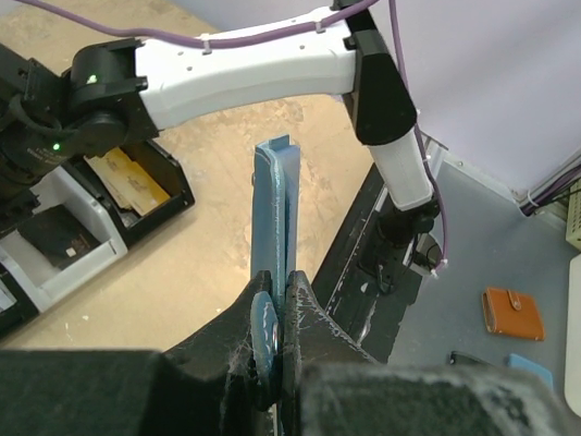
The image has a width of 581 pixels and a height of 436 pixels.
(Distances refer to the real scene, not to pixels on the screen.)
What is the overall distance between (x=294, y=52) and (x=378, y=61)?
0.069 meters

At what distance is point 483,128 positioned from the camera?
33.24 inches

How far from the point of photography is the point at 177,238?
0.626 meters

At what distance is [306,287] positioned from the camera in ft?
0.410

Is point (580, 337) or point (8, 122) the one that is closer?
point (8, 122)

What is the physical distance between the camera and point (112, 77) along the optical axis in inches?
13.27

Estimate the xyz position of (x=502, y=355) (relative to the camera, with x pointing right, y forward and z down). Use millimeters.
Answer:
(345, 677, 224)

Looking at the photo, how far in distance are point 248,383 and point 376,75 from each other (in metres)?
0.333

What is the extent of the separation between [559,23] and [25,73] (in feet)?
2.438

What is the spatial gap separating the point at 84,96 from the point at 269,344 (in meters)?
0.311

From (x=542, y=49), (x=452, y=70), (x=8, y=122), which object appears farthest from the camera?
(x=452, y=70)

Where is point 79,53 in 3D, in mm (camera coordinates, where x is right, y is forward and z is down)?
(-176, 355, -137)

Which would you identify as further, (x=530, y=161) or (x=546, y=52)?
(x=530, y=161)

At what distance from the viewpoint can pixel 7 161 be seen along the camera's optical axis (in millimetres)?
365

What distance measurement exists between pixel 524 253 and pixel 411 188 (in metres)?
0.419

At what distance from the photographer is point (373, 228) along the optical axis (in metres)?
0.737

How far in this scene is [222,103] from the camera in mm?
357

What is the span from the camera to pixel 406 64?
822 mm

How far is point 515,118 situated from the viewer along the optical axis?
2.616 ft

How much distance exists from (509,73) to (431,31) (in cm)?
16.2

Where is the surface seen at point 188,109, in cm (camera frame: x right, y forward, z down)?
(-8.4, 35.3, -9.0)

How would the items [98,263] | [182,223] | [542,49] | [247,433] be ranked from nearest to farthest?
[247,433] → [98,263] → [182,223] → [542,49]

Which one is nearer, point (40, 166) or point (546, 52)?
point (40, 166)
